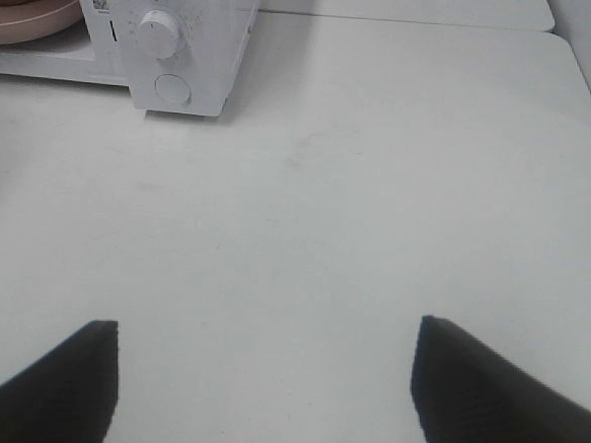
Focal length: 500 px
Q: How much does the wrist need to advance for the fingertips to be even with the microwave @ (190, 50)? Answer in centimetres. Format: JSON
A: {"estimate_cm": 39.0}
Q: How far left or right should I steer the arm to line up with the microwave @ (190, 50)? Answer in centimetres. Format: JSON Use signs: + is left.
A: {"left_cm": 6.2}
